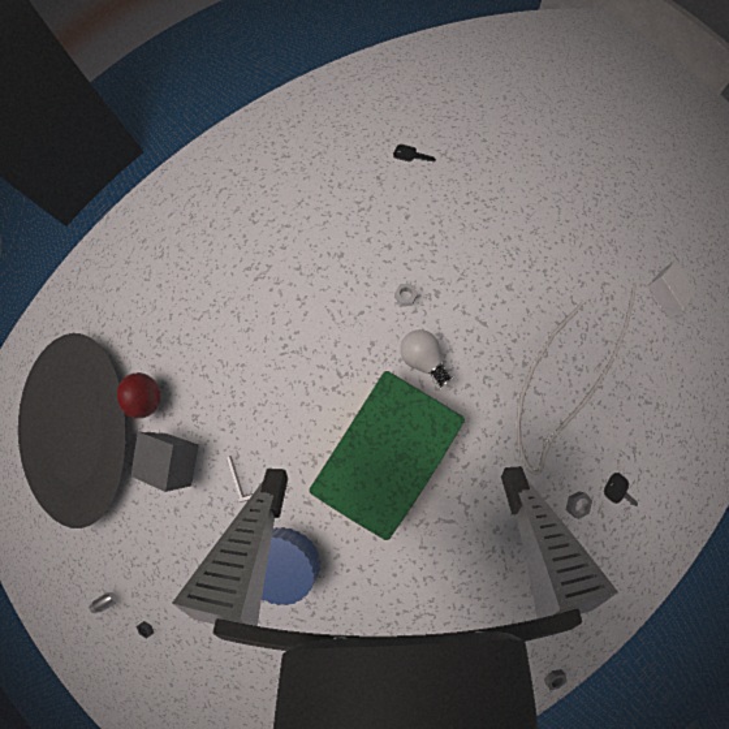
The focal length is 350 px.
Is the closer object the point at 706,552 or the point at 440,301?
the point at 440,301

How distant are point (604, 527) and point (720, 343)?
0.26 meters

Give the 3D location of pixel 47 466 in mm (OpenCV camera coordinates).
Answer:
(-356, 115, 261)

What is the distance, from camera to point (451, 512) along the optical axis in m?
0.24

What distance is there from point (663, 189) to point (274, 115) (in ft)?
1.65

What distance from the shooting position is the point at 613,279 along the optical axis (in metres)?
0.27

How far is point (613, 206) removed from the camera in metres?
0.28

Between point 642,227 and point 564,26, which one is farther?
point 564,26

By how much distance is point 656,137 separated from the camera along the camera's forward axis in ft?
1.00

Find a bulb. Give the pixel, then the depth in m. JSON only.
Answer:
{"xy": [425, 354], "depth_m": 0.237}

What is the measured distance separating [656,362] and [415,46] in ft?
1.71

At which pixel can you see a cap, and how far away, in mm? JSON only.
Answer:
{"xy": [289, 568], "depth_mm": 213}

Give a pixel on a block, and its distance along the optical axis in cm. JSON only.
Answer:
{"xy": [164, 461], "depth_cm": 22.1}

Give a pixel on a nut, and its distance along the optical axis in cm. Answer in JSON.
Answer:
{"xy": [410, 290], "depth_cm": 27.0}

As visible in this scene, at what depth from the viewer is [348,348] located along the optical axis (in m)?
0.27

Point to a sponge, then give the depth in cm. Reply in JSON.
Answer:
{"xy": [387, 456], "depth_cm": 22.1}

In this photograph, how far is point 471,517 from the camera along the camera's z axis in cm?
23.8

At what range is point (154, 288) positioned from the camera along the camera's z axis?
0.29 m

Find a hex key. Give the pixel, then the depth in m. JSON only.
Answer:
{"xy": [237, 481], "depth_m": 0.251}

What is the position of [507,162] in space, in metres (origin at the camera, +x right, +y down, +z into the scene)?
(0.149, -0.212, 0.299)

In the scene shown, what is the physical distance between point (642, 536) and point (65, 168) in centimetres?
245.0

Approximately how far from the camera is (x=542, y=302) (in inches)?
10.52
